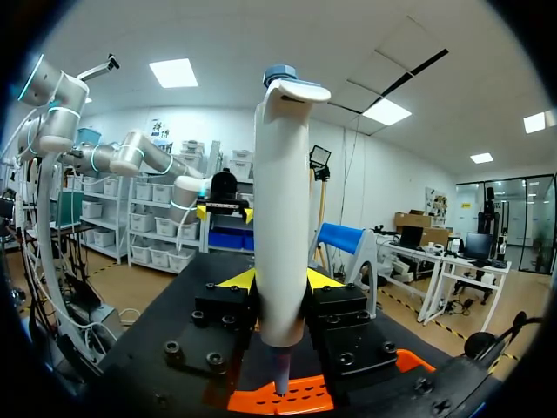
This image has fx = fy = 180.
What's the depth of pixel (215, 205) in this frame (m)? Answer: 0.445m
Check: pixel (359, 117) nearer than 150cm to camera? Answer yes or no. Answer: no
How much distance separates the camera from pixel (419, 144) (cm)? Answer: 287.9cm
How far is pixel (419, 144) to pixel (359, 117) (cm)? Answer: 162.4cm
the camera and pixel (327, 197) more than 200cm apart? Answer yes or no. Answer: yes
